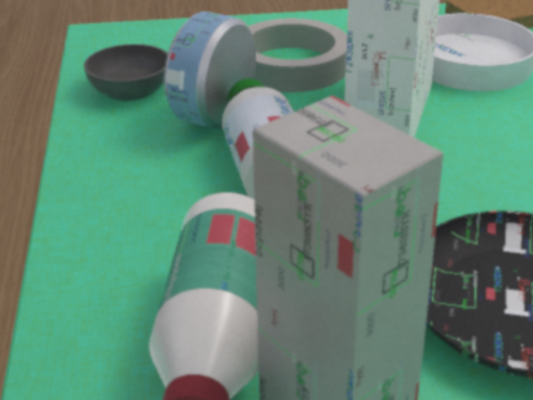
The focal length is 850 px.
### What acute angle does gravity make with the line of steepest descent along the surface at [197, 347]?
61°.

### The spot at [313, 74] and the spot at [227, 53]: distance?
0.10 m.

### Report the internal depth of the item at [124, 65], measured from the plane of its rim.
0.02 m.

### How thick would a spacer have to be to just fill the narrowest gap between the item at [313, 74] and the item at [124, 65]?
0.06 m.

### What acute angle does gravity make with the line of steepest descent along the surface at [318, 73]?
0°.

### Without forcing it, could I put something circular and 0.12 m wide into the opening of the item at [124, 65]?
Nope.

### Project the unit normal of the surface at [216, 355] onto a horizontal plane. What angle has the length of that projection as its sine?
39°.

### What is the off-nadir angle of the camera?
55°.

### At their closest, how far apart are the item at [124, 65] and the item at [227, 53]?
0.04 m.

